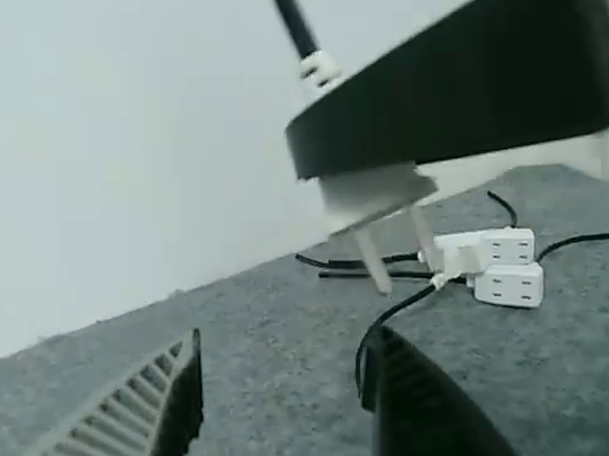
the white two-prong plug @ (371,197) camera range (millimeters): 118
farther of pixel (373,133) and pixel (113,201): pixel (113,201)
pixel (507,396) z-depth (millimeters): 387
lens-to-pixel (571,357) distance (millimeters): 423
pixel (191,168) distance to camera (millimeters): 522
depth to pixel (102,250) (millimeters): 493
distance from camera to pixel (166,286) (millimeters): 537
